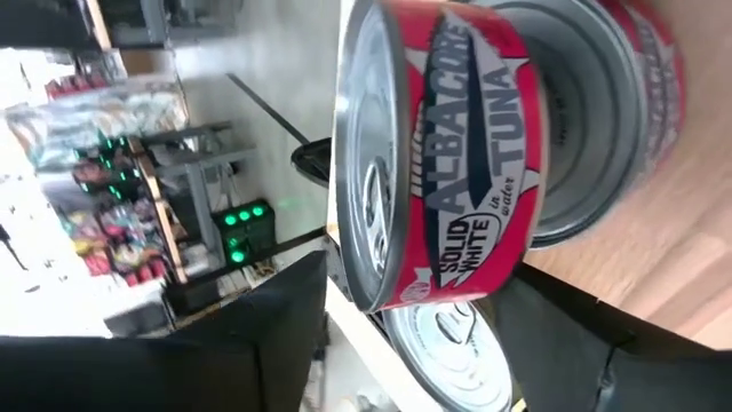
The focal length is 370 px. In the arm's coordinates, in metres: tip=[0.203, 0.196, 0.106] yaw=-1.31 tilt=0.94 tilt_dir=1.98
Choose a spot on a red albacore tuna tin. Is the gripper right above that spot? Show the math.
Red albacore tuna tin: pixel (459, 149)
Going straight down, the gripper lands at: (498, 228)
Error right in the picture ≈ 0.021 m, after correcting for the viewing angle (in raw pixels, the point is left of the landing spot)
Error up in the picture ≈ 0.044 m
Picture right, in the arm's axes = (cos(yaw), sin(yaw)) = (cos(-1.31), sin(-1.31)) = (0.258, -0.966)
Picture up, in the arm's axes = (-sin(yaw), cos(yaw)) = (0.966, 0.258)
Move = error right * picture right + error up * picture up = 0.021 * (0.258, -0.966) + 0.044 * (0.966, 0.258) = (0.048, -0.009) m
Target = tip + move = (0.203, 0.196) + (0.048, -0.009) = (0.251, 0.187) m
Length of the move = sqrt(0.048^2 + (-0.009)^2) = 0.049 m
Lined up (within 0.02 m)? 0.049 >= 0.02, so no
